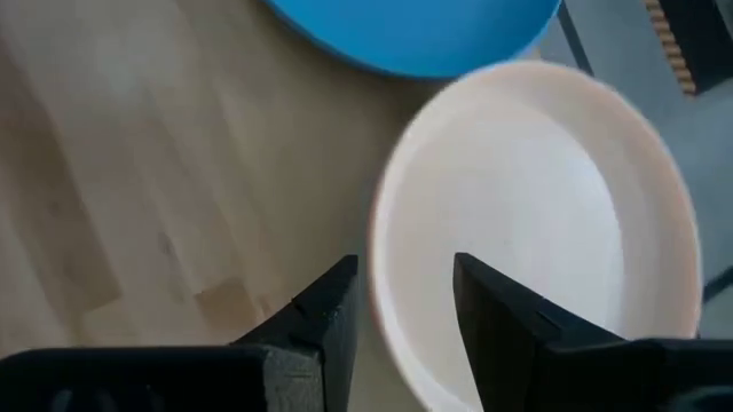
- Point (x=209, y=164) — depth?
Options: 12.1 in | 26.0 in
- 12.1 in
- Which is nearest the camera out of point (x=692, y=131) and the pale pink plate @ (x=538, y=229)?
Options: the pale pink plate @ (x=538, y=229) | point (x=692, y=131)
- the pale pink plate @ (x=538, y=229)
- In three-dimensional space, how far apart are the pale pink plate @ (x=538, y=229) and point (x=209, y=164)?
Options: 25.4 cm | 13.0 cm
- 25.4 cm
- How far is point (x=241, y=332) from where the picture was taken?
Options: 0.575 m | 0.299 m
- 0.299 m
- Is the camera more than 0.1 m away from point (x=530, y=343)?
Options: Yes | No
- No
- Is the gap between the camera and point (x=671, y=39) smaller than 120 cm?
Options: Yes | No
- No
